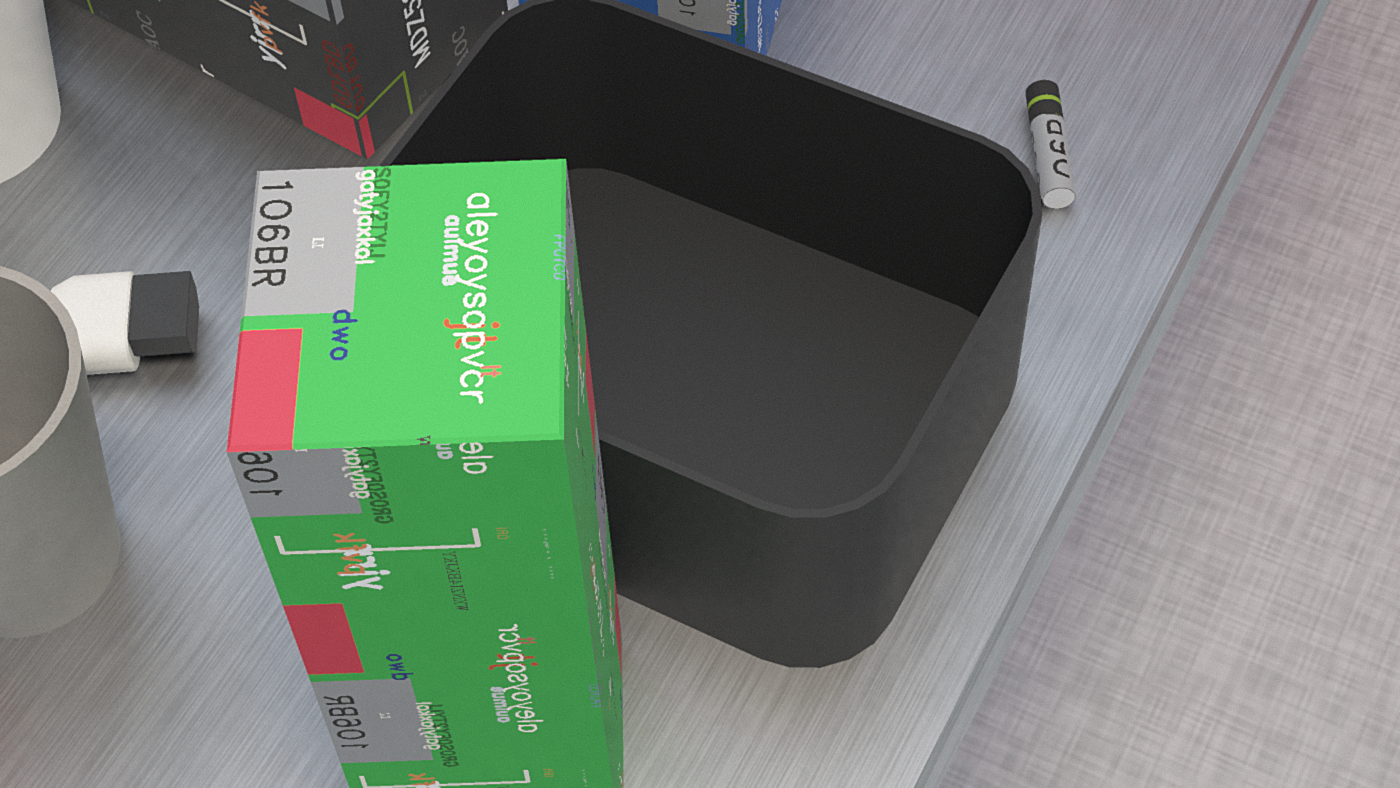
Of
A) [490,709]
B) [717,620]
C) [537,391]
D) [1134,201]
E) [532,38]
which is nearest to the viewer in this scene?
[537,391]

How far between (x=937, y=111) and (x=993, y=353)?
0.142 meters

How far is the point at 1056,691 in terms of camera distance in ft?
5.126

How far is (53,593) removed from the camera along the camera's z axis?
1.965 feet

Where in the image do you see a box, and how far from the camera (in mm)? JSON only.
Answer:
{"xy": [433, 471], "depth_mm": 414}

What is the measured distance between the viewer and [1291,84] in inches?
73.75

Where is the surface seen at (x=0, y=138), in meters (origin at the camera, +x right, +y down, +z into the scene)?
(-0.214, -0.078, 0.689)

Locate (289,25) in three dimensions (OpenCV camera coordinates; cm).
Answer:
(-12.3, -11.0, 67.4)

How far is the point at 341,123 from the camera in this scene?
0.699 metres

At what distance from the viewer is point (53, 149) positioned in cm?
71.4

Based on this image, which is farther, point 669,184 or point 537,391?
point 669,184

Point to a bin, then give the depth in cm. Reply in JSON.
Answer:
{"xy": [761, 310], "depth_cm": 66.6}

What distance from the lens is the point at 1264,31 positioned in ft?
2.388

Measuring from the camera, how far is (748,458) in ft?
2.089

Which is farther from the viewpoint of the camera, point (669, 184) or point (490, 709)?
point (669, 184)

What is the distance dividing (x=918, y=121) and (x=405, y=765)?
22.4 centimetres

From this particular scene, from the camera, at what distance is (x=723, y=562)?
1.875 ft

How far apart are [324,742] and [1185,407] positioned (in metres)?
1.196

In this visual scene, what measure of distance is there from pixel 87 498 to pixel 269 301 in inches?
7.20
